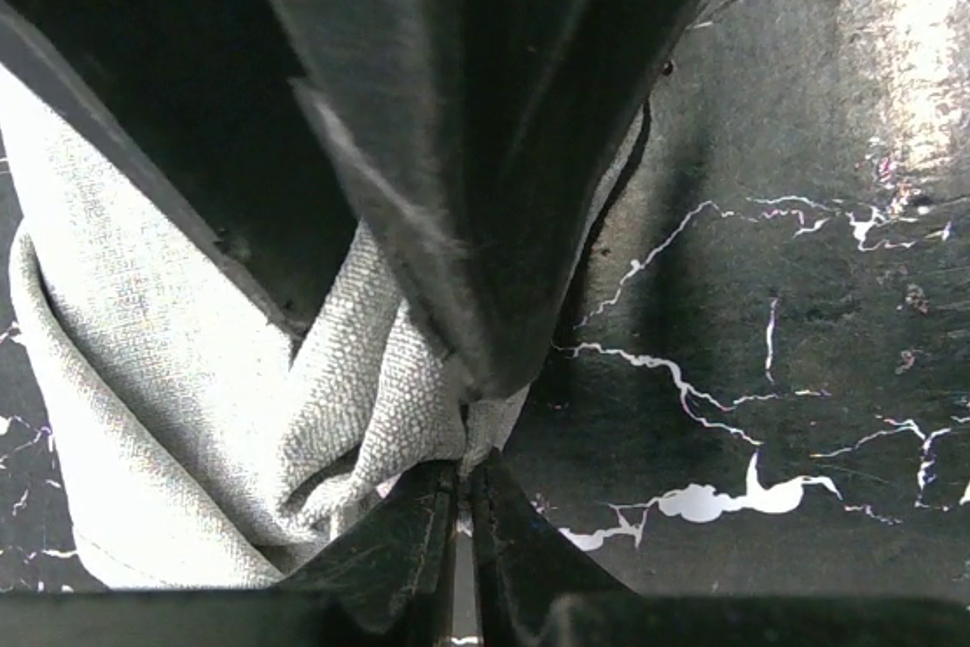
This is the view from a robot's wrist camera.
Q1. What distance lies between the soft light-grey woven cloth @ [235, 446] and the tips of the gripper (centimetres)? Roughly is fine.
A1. 5

